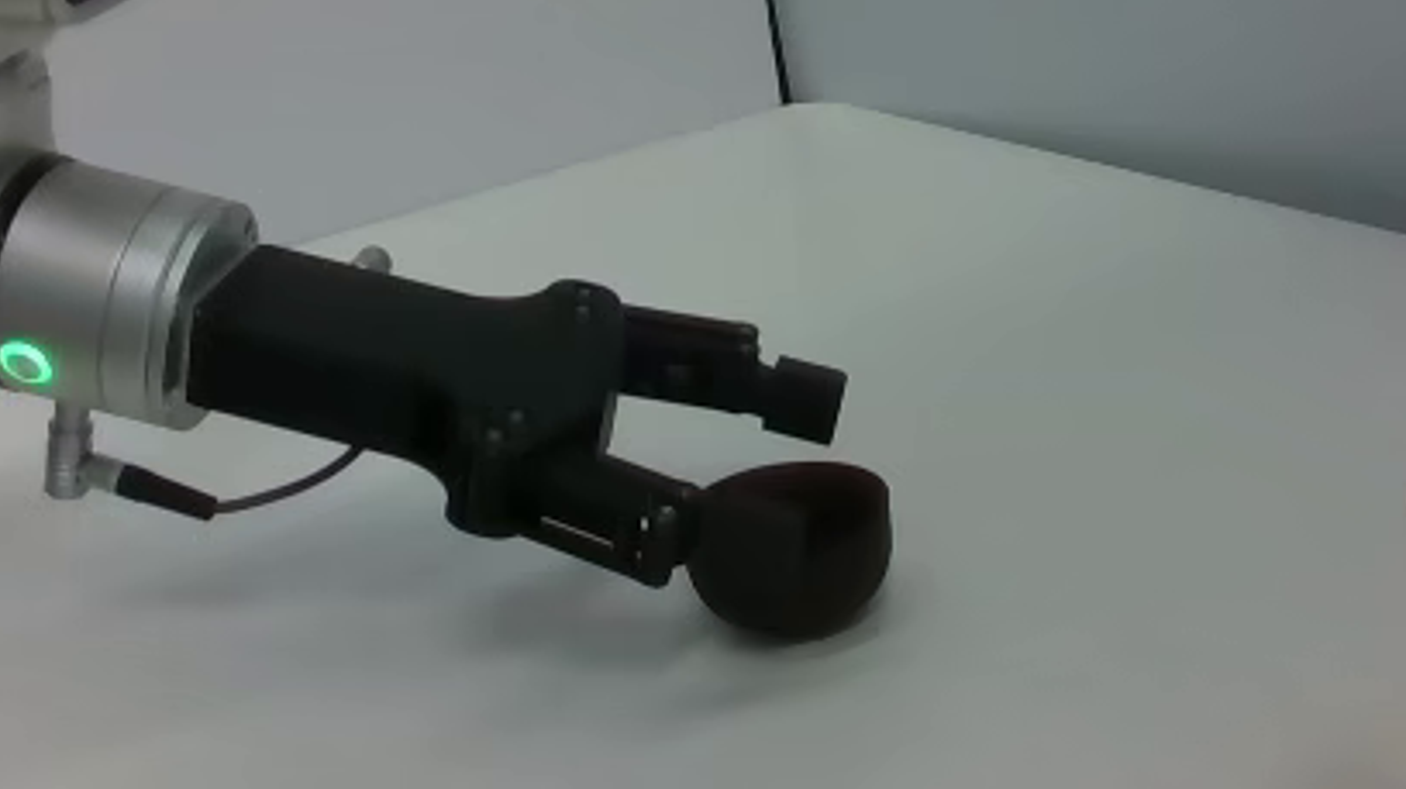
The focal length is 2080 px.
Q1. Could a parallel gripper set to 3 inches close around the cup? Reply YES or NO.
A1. YES.

